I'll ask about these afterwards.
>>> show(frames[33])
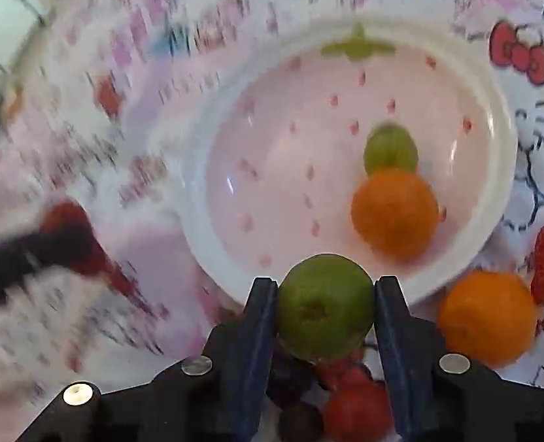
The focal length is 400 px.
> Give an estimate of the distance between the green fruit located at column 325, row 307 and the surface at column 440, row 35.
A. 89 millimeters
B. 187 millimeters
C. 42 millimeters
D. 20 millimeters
B
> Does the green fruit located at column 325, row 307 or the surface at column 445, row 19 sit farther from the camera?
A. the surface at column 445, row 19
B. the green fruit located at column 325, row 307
A
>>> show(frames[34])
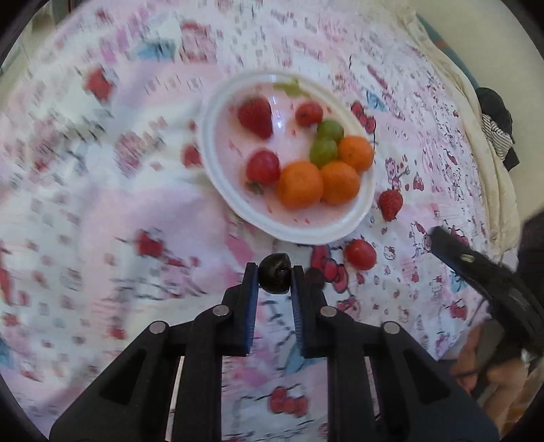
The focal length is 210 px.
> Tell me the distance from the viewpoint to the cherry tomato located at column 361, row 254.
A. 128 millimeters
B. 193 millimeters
B
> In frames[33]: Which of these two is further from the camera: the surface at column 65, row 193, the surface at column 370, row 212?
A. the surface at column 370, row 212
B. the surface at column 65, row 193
B
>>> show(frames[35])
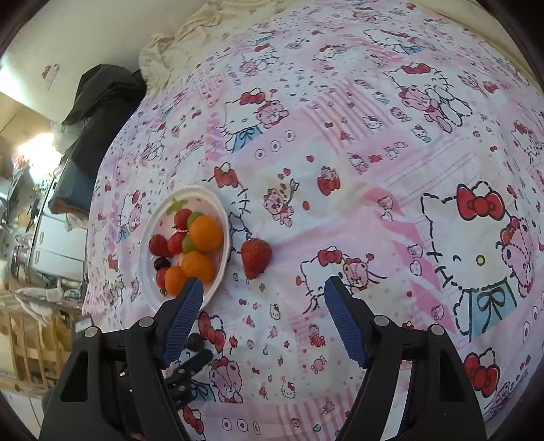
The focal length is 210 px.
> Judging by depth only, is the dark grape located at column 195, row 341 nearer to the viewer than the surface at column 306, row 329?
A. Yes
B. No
B
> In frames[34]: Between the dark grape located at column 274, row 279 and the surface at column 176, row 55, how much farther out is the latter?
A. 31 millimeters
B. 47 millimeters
B
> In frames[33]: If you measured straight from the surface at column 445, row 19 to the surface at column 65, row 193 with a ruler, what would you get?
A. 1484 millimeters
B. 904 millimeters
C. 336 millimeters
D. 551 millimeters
C
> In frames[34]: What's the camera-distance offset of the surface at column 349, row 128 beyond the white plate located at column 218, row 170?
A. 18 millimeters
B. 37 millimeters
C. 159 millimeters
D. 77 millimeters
D
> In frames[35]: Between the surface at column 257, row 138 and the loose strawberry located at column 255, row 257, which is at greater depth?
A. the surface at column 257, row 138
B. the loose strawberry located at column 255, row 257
A
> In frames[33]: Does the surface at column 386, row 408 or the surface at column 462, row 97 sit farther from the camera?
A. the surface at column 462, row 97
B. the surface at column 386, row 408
A
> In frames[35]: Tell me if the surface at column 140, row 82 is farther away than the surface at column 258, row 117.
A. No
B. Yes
B
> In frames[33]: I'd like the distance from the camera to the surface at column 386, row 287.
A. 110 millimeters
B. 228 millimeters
A
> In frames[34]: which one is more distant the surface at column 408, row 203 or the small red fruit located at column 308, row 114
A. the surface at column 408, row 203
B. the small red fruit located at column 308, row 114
A
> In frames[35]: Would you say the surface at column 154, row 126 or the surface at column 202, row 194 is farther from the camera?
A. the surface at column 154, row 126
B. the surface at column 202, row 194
A
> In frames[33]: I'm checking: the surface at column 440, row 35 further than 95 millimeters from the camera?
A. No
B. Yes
B
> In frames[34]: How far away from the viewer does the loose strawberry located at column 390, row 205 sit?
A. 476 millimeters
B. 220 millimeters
B
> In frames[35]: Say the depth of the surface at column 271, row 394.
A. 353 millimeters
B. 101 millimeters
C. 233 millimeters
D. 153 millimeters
D
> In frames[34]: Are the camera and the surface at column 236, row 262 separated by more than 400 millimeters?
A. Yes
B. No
B
